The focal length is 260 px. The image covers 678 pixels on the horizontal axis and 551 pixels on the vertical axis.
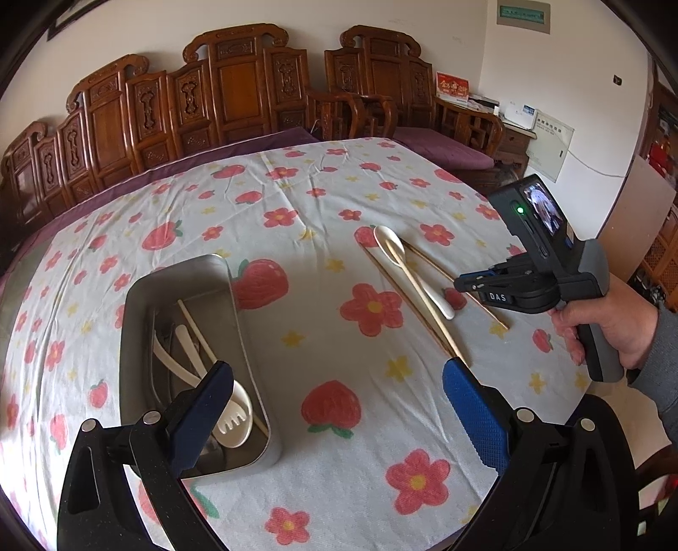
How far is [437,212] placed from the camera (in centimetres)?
41.8

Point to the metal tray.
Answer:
(234, 323)

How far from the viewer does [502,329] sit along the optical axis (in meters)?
0.26

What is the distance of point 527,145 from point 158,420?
200.0 cm

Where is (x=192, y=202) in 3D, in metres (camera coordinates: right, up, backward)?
(-0.284, 0.166, -0.430)

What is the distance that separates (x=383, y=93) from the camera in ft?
3.76

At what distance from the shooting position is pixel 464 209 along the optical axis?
0.43m

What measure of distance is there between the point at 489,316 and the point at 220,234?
38.5cm

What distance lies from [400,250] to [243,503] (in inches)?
12.93

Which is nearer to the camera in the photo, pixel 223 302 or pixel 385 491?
pixel 385 491

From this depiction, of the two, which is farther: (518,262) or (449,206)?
(449,206)

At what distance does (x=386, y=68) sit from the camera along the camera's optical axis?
106.0cm

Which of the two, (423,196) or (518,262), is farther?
(423,196)

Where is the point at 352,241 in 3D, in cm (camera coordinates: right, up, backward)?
(1.8, 6.4, -35.1)

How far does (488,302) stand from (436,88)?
5.566ft

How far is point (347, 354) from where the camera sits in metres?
0.24

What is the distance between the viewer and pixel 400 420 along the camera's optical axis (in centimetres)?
19.7

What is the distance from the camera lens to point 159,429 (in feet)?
0.19
